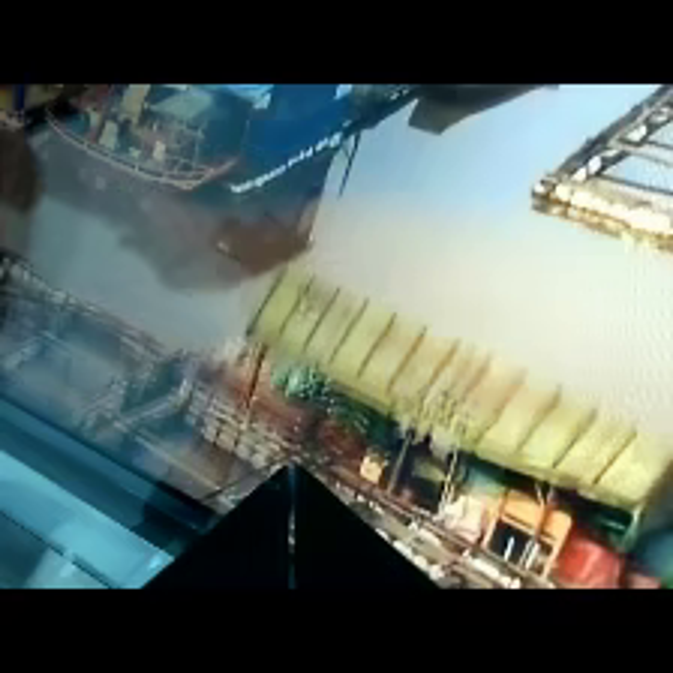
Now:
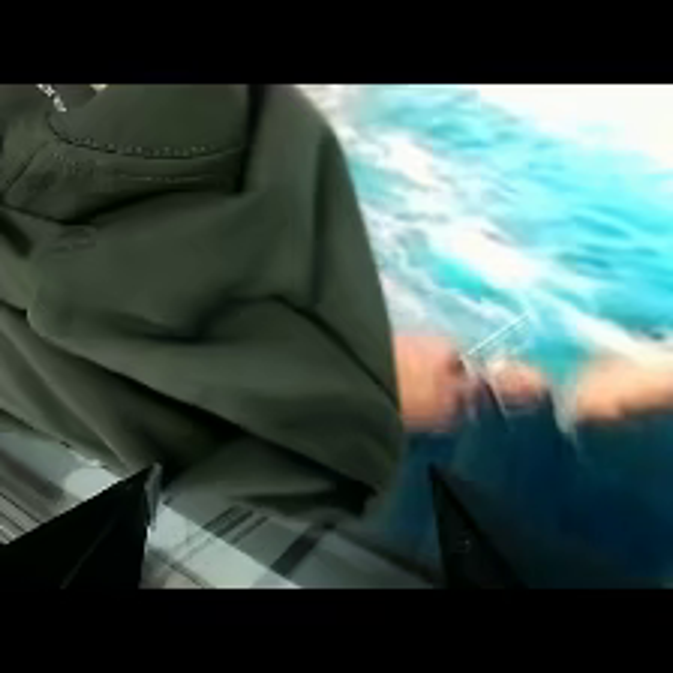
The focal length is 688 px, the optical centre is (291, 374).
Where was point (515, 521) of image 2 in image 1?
on the gripper
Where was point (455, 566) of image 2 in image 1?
on the gripper
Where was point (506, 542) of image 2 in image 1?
on the gripper
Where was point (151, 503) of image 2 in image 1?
on the gripper
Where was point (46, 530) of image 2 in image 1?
on the gripper
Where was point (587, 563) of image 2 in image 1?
on the gripper
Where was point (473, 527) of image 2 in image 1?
on the gripper
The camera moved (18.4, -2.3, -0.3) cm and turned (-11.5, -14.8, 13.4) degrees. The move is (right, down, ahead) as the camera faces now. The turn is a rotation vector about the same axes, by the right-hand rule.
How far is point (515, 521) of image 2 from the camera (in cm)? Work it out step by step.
Match in image 1: it moves with the camera, so can't triangulate
Estimated depth ≈ 15.4 cm
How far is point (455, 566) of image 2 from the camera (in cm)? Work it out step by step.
Match in image 1: it moves with the camera, so can't triangulate
Estimated depth ≈ 17.4 cm
